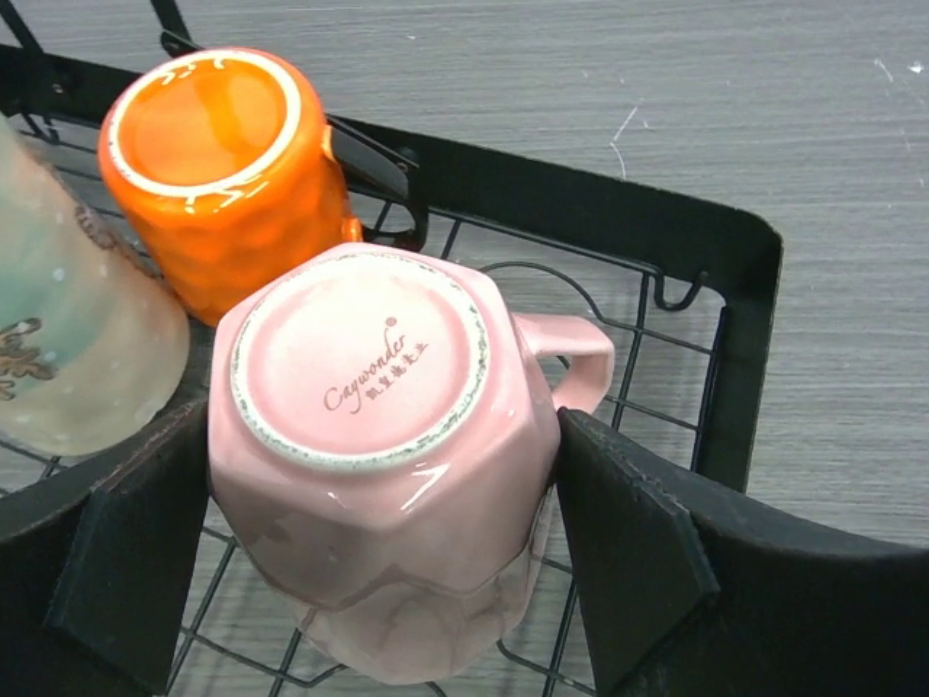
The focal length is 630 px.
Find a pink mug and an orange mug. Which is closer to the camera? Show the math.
Pink mug: at (385, 405), depth ≈ 10.8 cm
Orange mug: at (227, 160), depth ≈ 21.5 cm
Depths: 10.8 < 21.5
Answer: pink mug
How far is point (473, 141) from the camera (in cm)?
35.1
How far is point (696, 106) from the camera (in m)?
0.347
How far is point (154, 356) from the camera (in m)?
0.250
